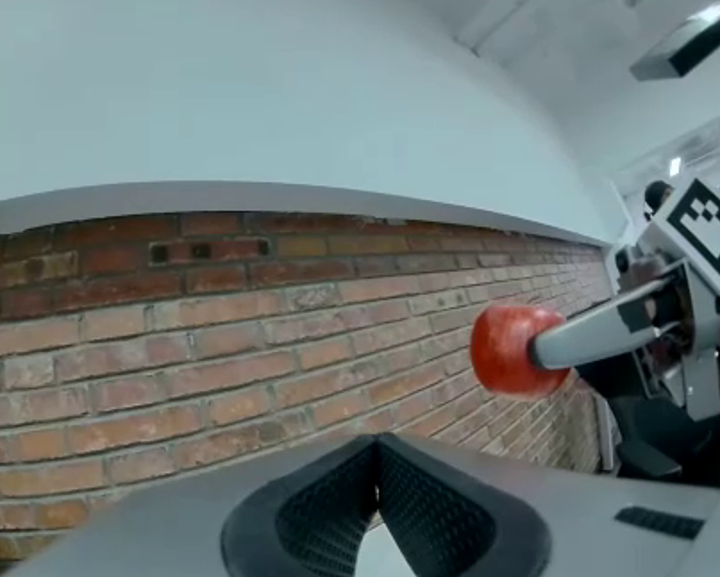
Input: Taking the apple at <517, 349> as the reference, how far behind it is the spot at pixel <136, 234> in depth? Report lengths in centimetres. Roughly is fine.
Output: about 26 cm
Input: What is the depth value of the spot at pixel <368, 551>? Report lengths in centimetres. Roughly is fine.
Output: about 37 cm
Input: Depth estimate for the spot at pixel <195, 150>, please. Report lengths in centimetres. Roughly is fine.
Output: about 36 cm
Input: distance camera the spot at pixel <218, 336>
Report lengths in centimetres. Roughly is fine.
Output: about 44 cm
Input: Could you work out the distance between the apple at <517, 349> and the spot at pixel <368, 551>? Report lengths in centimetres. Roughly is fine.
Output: about 51 cm
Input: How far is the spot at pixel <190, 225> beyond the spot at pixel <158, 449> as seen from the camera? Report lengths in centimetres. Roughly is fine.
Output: about 13 cm
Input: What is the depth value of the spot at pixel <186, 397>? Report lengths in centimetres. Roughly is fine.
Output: about 39 cm
